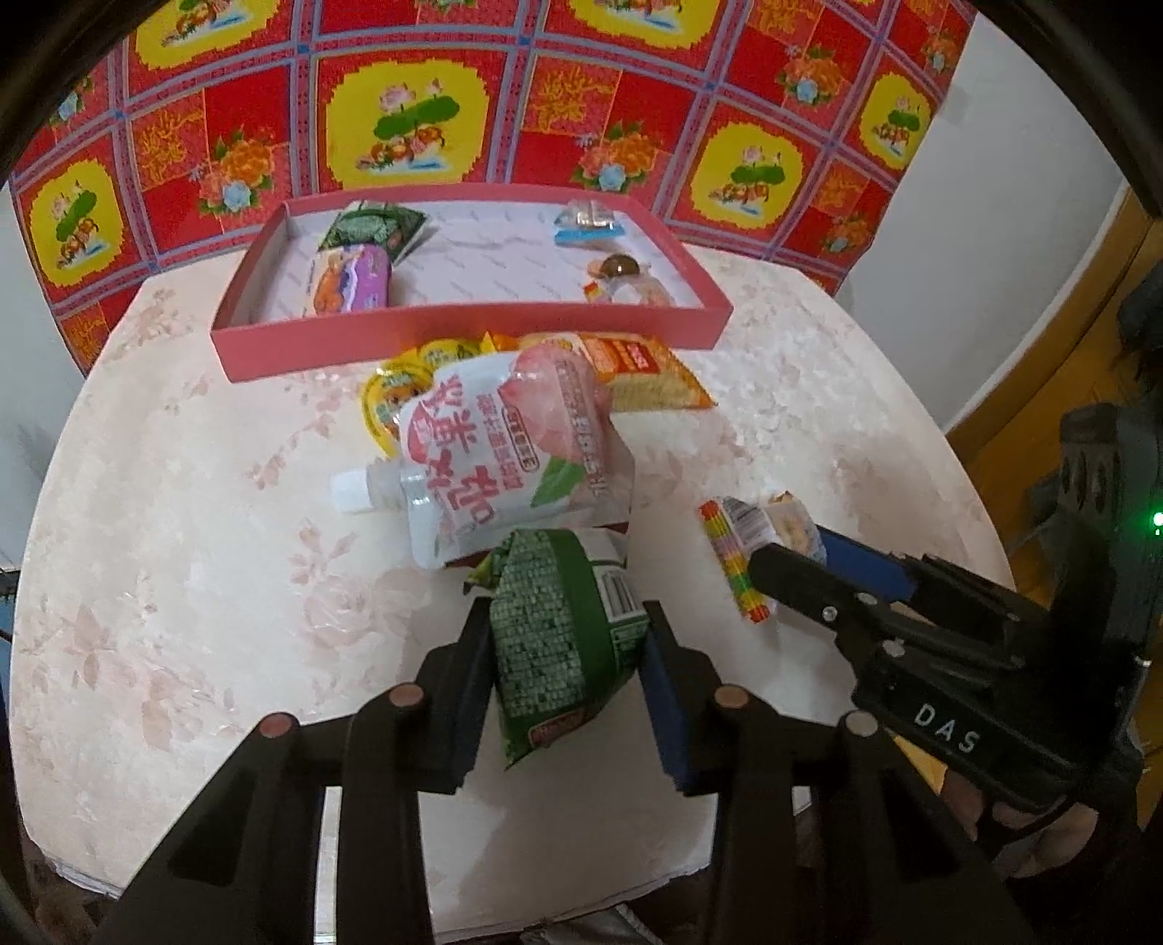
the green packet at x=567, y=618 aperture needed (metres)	0.038
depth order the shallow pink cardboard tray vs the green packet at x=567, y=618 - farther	shallow pink cardboard tray
